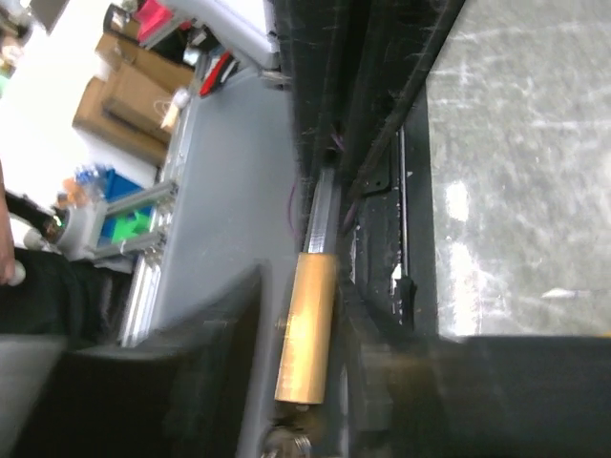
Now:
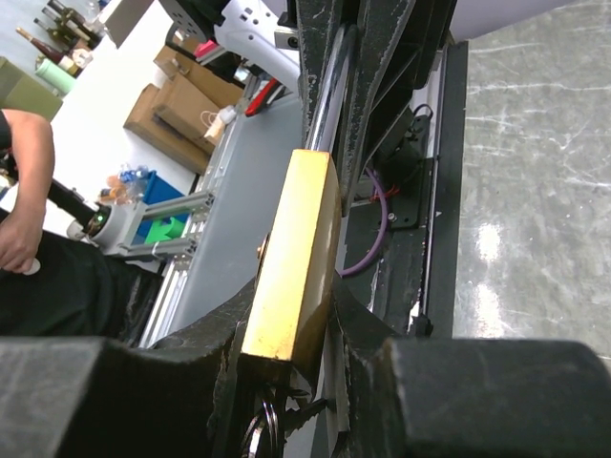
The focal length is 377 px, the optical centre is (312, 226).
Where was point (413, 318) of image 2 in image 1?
[396, 281]
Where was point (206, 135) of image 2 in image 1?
[163, 126]
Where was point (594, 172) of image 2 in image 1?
[558, 112]
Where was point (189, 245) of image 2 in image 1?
[158, 239]
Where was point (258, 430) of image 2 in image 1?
moved
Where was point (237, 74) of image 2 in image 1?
[186, 57]
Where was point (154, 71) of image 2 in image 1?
[97, 62]
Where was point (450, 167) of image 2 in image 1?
[416, 125]
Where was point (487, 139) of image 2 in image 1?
[450, 93]
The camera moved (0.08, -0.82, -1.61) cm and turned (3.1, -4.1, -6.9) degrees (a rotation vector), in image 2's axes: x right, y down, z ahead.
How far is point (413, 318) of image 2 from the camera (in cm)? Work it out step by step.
Same point in image 1: (396, 281)
Lens distortion: small
Without the rotation = (396, 281) rotated by (-3.1, 4.1, 6.9) degrees = (417, 315)
Shift in x = 417 - 413 = 4 px, too small to triangulate
Estimated depth: about 45.3 cm
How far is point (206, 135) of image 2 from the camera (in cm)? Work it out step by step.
Same point in image 1: (163, 126)
Lens distortion: small
Without the rotation = (163, 126) rotated by (-3.1, 4.1, 6.9) degrees = (206, 135)
Shift in x = 206 - 206 = 0 px, too small to triangulate
Estimated depth: about 237.9 cm
